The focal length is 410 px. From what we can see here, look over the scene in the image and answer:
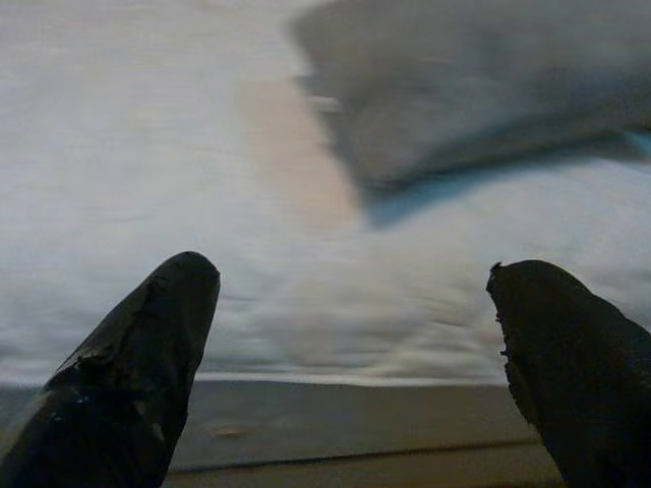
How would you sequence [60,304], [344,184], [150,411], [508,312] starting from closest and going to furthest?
[150,411], [508,312], [60,304], [344,184]

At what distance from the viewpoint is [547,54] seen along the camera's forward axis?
31.1 cm

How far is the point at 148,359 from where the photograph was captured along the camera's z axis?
0.07m

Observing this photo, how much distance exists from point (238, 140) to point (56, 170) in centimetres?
16.8

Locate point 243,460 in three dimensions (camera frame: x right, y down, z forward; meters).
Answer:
(-0.086, 0.232, 0.445)

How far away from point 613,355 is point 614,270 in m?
0.34

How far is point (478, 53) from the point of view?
30.7 cm

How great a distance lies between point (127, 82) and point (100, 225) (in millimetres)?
257

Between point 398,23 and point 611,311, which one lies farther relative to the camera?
point 398,23

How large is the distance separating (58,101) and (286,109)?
260mm

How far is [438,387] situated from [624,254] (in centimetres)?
19.3

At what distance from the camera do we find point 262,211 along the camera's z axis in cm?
35.5

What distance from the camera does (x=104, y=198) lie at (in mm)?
358

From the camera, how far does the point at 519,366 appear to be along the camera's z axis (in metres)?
0.09

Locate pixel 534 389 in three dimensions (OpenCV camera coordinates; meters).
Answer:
(0.042, 0.029, 0.082)

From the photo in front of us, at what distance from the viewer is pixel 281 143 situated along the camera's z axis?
42.2 centimetres

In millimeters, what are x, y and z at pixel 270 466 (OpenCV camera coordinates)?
(-60, 248, 462)

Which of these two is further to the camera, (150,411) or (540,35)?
(540,35)

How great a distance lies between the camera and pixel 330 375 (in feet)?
1.07

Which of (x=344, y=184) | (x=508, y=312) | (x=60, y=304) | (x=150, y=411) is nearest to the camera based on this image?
(x=150, y=411)

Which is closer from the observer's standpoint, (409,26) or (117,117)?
(409,26)

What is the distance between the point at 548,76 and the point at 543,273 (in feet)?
0.95

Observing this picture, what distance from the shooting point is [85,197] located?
1.174ft
